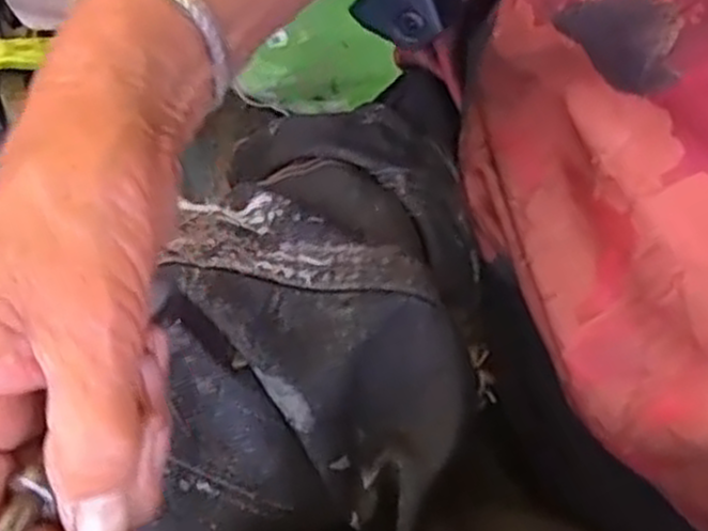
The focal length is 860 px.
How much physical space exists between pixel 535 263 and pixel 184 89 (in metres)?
0.126

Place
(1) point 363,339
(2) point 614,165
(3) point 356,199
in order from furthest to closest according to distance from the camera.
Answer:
1. (3) point 356,199
2. (1) point 363,339
3. (2) point 614,165

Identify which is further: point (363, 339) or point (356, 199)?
point (356, 199)

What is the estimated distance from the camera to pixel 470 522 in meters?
0.343

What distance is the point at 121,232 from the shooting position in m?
0.208

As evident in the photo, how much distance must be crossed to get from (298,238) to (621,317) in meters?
0.125

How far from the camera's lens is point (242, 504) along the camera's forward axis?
308 millimetres

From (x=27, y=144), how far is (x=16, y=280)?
0.116 feet

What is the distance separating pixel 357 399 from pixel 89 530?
0.437 feet

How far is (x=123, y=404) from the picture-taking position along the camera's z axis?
20.2 centimetres

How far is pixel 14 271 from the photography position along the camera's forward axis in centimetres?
19.8

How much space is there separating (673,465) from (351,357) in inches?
4.17

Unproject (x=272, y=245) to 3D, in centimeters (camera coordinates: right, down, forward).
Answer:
(-3.4, -0.9, 34.0)

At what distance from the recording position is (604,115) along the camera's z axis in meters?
0.256

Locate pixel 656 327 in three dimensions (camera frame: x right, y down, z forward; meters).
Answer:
(0.085, 0.017, 0.261)

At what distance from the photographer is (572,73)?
256mm

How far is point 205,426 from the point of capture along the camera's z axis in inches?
12.10

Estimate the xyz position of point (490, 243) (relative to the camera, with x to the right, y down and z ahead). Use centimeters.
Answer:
(5.0, -0.9, 33.4)

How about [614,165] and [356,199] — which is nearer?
[614,165]

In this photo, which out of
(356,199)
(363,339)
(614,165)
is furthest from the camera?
(356,199)

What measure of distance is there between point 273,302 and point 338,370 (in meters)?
0.037

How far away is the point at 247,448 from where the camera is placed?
1.011 feet
